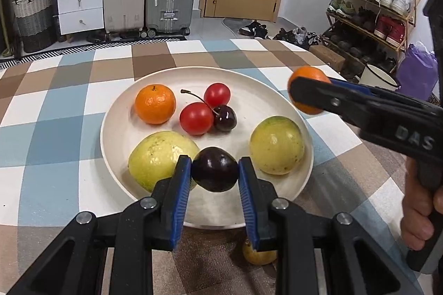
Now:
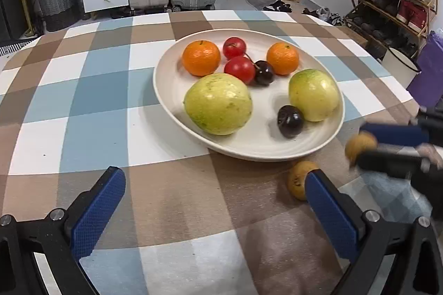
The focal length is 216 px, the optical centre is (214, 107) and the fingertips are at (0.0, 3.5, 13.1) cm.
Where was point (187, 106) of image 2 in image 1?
[131, 171]
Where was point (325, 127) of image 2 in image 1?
[289, 180]
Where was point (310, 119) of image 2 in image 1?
[273, 172]
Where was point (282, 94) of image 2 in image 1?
[244, 143]
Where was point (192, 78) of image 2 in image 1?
[146, 127]
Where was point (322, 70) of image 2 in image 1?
[289, 114]
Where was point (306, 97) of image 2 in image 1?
[268, 150]
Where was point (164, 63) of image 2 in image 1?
[115, 110]
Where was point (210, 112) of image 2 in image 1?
[154, 179]
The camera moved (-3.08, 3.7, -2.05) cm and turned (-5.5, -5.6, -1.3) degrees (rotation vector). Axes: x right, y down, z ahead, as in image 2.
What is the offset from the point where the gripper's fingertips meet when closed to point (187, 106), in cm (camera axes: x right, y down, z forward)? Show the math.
Match in image 1: (131, 171)
Lens distortion: too large to triangulate
Depth by eye ~ 20.6 cm
Right of the camera = (x - centre x) * depth / focal length = (187 - 214) * 20.6 / 216 = -2.6 cm
Down from the camera = (y - centre y) * depth / focal length = (106 - 107) * 20.6 / 216 = -0.1 cm
Offset = (right, down, depth) - fingertips = (-2.6, -0.1, 20.6) - (0.0, 3.5, 13.1) = (-2.6, -3.6, 7.5) cm
Between the fingers? no
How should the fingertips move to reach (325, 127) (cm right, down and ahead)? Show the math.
Match in image 1: (289, 180)
Lens distortion: too large to triangulate
Depth by eye ~ 24.0 cm
Right of the camera ~ 13.6 cm
Down from the camera ~ 2.4 cm
Offset = (right, down, depth) - fingertips = (13.6, 2.4, 24.0) - (0.0, 3.5, 13.1) = (13.6, -1.1, 10.9) cm
Between the fingers? no
